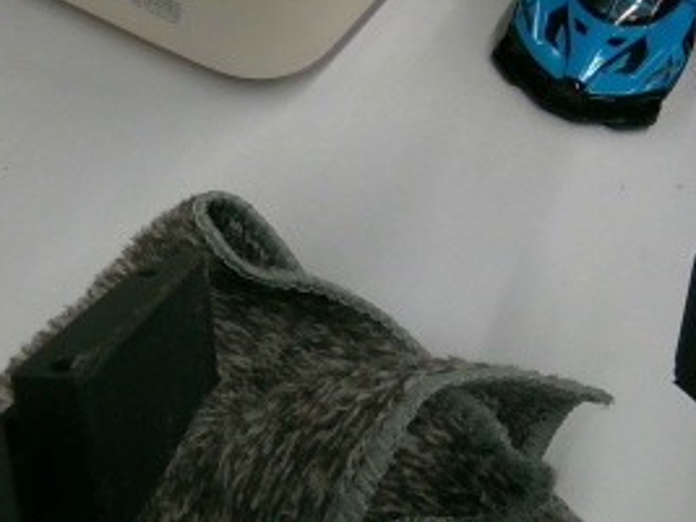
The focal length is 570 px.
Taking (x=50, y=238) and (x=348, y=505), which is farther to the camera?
(x=50, y=238)

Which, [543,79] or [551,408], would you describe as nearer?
[551,408]

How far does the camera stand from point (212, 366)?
93 millimetres

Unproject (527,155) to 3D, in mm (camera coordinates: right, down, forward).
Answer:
(65, -38, 197)

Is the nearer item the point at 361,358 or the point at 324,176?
the point at 361,358

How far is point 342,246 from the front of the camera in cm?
18.0

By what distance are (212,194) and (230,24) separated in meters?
0.064

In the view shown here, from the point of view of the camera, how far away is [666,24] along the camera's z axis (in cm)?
19.7

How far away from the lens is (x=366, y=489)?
0.103 meters

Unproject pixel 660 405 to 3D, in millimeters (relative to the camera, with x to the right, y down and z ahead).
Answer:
(91, 42, 158)

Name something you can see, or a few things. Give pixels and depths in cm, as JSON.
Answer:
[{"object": "cloth", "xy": [363, 439], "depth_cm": 10.6}, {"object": "car", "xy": [613, 14], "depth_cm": 19.9}]

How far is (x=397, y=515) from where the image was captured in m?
0.128

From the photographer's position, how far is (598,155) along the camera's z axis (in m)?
0.198

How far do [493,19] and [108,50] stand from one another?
15.2 centimetres

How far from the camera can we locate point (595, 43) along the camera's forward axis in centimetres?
19.6

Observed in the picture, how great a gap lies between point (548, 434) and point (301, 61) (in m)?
0.142

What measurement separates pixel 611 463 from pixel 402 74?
150 millimetres

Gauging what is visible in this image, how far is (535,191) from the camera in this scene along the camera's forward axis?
0.190 meters
